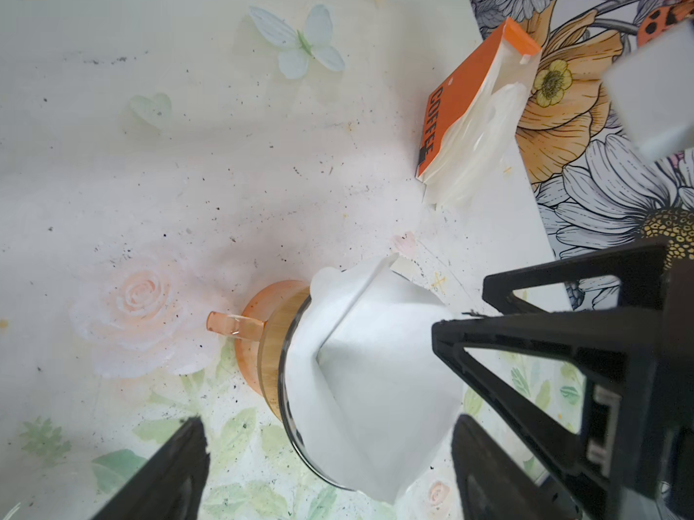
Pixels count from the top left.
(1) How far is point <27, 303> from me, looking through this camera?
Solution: about 23.3 cm
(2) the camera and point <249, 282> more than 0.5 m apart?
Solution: no
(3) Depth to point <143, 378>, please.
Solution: about 26.2 cm
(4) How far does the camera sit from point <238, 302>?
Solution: about 30.5 cm
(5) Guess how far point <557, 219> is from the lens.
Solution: about 60.6 cm
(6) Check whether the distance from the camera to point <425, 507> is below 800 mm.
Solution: yes
